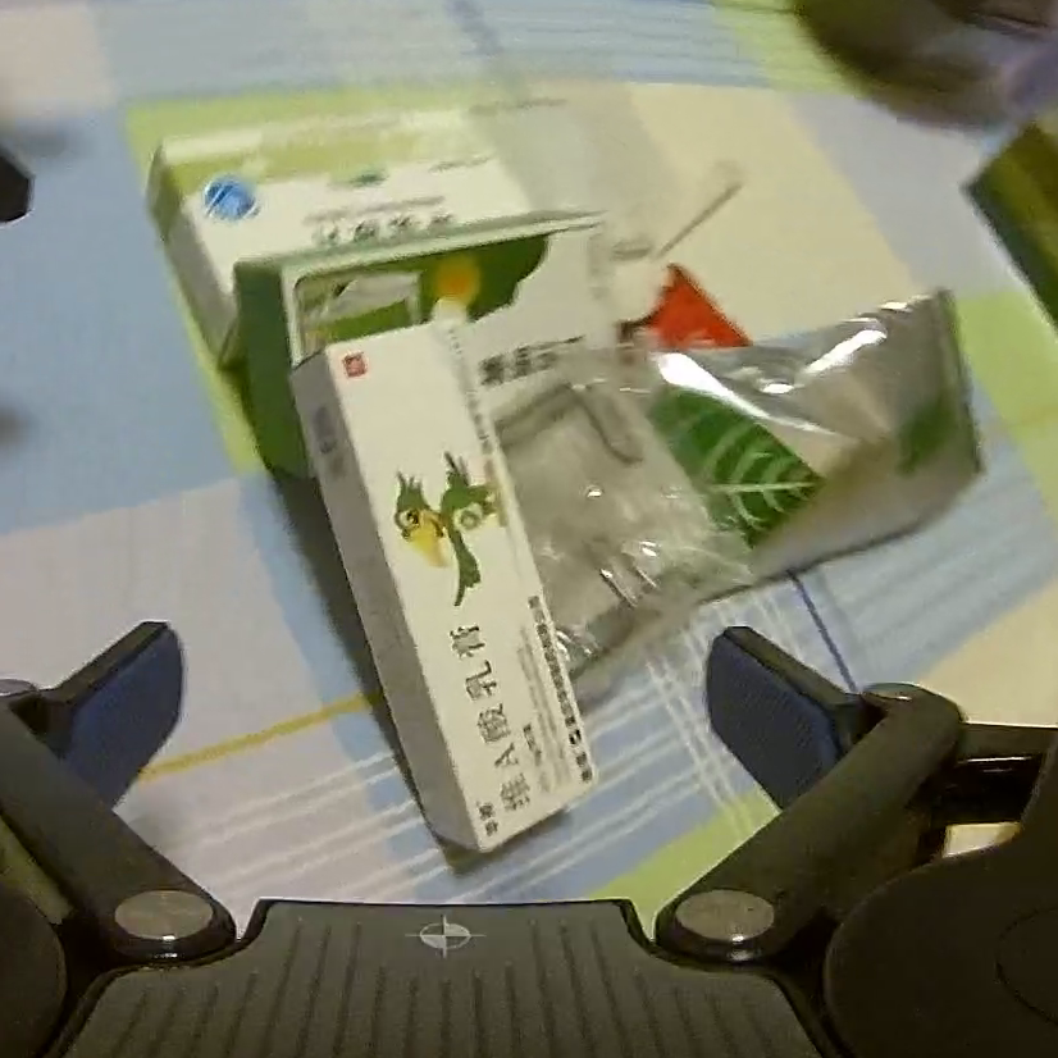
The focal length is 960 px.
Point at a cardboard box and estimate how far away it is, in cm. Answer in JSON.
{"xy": [406, 456], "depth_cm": 21.0}
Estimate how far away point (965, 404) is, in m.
0.33
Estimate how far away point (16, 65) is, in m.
0.30
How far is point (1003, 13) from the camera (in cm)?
46.2
